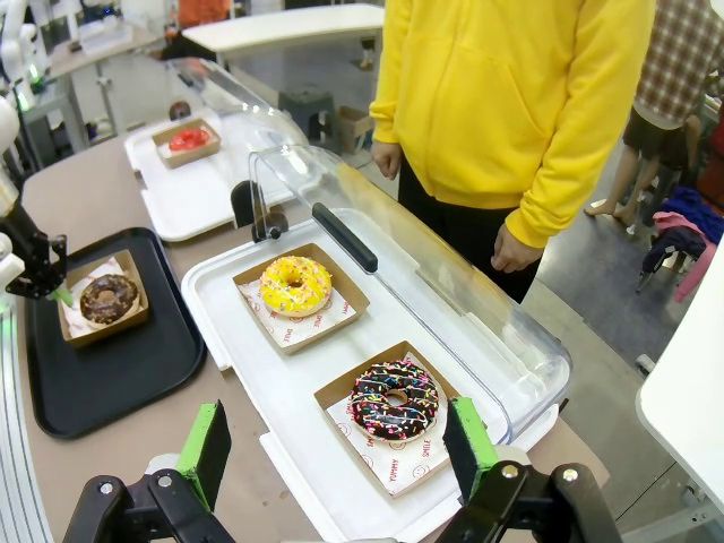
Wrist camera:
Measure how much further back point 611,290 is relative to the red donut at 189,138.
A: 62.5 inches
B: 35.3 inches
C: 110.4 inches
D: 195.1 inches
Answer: B
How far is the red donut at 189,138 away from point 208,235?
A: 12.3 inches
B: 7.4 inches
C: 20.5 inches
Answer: A
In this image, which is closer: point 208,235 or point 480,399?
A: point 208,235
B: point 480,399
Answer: B
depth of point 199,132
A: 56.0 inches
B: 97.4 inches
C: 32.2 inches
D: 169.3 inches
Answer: C
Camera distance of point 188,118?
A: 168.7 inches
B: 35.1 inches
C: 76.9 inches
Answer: B
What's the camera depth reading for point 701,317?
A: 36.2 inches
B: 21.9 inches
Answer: B
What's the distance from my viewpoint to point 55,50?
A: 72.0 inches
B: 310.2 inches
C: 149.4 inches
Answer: A
